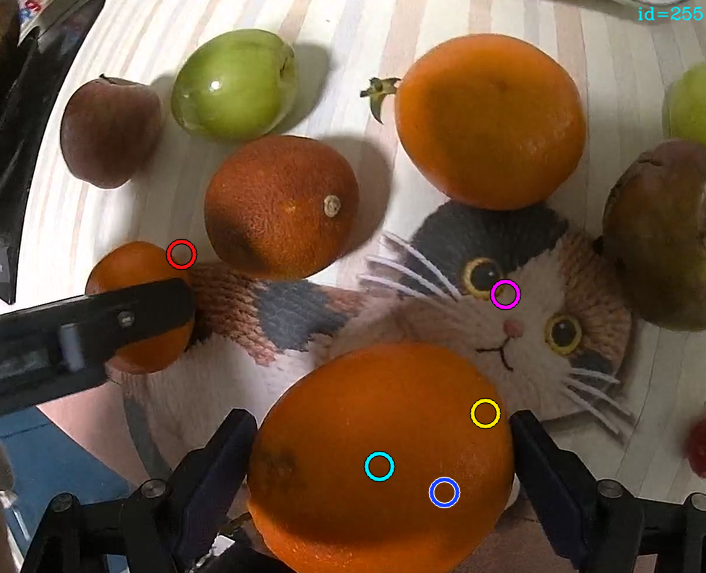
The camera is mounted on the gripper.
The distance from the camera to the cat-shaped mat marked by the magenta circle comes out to 12.8 cm.
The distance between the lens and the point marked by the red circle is 17.4 cm.
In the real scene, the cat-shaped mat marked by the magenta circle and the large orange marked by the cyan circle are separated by 8.4 cm, point to point.
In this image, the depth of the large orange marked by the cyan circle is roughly 7.6 cm.
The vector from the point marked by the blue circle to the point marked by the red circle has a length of 16.5 cm.
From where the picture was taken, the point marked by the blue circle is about 7.4 cm away.
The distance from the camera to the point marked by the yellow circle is 8.7 cm.
